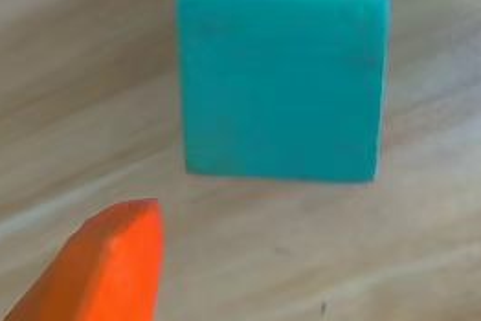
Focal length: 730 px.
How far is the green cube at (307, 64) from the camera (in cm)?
14.2
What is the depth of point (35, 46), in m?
0.184
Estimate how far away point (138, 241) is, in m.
0.125
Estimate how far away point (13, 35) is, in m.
0.183
